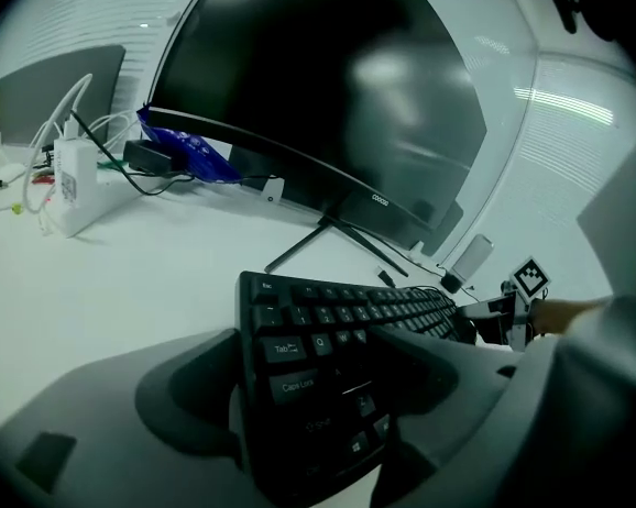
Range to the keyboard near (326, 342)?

Approximately 10.1 centimeters.

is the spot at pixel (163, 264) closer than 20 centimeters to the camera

yes

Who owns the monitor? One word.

Unknown

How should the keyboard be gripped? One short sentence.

Hold it firmly by its edges, without pressing the keys.

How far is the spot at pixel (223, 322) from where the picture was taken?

Depth: 11.5 centimeters.

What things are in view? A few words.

Monitor, keyboard, cables, white power strip, blue bag, square marker, gripper

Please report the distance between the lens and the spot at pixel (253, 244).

It's about 20.2 centimeters away.

